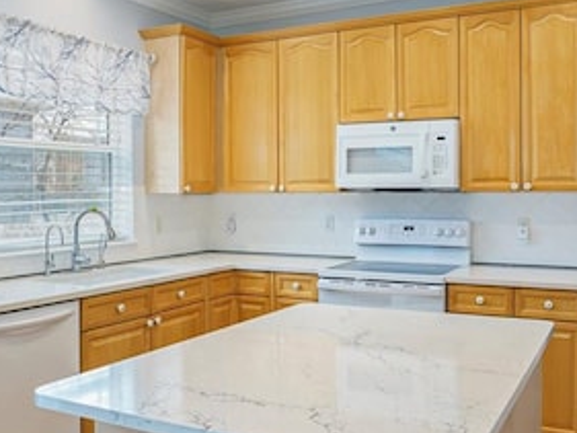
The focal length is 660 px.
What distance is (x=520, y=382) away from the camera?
1.58 metres

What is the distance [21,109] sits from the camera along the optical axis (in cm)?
353

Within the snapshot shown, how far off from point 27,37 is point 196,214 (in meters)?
1.84

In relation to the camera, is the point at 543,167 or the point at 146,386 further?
the point at 543,167

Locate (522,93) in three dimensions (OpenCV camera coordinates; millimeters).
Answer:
(1312, -694, 3692)

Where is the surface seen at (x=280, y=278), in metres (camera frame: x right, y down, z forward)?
(-0.05, 0.38, 4.10)

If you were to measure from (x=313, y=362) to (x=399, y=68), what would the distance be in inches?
105

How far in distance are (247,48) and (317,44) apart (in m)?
0.53

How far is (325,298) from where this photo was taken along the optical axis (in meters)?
3.88

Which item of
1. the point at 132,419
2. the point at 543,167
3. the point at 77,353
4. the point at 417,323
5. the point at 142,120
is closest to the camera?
the point at 132,419

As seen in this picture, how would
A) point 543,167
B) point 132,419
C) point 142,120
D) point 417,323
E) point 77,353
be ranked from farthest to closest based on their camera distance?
point 142,120, point 543,167, point 77,353, point 417,323, point 132,419

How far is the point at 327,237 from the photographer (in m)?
4.60

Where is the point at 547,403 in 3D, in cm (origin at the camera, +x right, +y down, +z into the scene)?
(134, 96, 347)

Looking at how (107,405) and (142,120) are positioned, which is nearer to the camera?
(107,405)

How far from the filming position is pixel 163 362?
1.74 metres

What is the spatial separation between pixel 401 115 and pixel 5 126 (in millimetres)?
2247

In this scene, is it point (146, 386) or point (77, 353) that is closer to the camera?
point (146, 386)

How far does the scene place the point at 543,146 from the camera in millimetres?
3652

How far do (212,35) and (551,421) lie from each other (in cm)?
321

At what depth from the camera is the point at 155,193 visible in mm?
4419

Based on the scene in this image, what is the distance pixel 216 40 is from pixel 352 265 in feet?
5.99

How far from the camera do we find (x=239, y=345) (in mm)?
1918

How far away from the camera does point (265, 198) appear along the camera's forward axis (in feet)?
15.8
